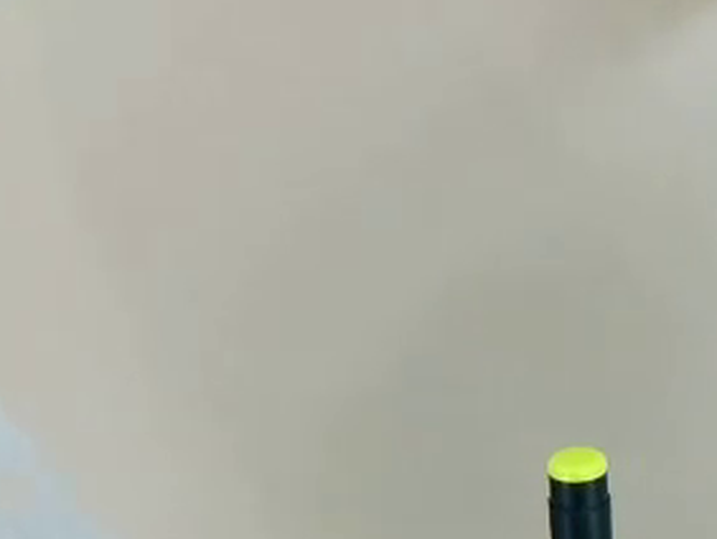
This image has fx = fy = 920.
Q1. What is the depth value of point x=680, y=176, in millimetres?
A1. ~388 mm.

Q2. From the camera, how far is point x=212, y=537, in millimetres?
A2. ~477 mm.

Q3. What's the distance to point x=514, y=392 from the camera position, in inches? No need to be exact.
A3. ~17 in.

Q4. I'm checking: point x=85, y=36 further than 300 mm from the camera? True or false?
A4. True.

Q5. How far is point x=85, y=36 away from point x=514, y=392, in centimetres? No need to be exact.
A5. ~28 cm.

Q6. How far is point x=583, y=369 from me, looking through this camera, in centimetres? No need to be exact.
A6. ~41 cm.

